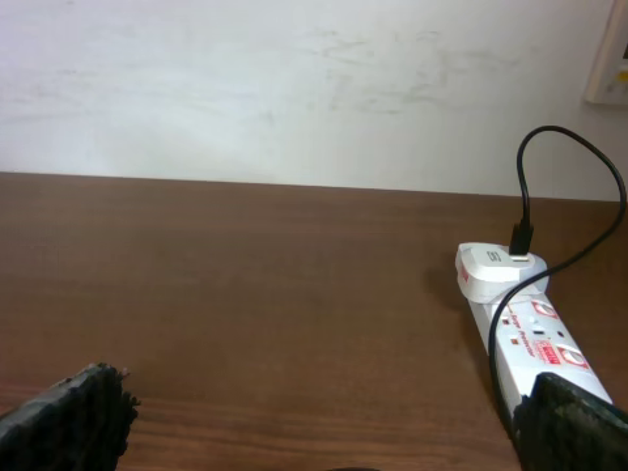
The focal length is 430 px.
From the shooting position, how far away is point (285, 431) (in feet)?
0.898

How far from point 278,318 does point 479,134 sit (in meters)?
0.392

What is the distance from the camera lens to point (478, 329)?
0.361 metres

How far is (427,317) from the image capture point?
1.230ft

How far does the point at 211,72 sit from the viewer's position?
562 millimetres

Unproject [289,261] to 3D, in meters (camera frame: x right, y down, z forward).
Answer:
(-0.025, 0.027, 0.451)

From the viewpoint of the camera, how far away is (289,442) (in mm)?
267

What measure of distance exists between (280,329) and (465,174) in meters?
0.386

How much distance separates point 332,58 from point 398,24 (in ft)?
0.294

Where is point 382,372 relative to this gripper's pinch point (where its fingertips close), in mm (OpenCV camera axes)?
(49, 69, 224)

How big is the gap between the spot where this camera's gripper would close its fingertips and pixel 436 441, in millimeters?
213

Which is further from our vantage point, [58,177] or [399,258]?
[58,177]

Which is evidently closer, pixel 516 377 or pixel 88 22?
pixel 516 377

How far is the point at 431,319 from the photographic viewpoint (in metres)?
0.371

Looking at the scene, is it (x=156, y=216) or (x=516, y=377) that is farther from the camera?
(x=156, y=216)

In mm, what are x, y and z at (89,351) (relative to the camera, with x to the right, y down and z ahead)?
(-173, 90, 333)

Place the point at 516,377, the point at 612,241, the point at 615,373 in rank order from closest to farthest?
1. the point at 516,377
2. the point at 615,373
3. the point at 612,241

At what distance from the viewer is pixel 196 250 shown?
1.530ft

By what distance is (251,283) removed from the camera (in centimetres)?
41.4

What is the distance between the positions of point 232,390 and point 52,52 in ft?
1.709

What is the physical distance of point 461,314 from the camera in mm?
377

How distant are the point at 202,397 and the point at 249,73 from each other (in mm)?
417

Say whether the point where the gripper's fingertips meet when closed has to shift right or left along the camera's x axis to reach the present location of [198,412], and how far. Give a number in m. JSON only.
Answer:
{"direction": "left", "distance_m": 0.080}

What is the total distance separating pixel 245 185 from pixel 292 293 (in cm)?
27.3

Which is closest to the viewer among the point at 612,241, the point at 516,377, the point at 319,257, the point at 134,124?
the point at 516,377

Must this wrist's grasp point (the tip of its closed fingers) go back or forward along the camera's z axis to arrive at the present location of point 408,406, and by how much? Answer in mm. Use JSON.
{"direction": "forward", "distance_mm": 197}

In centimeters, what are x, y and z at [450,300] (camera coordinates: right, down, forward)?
(12.9, 6.1, 39.7)
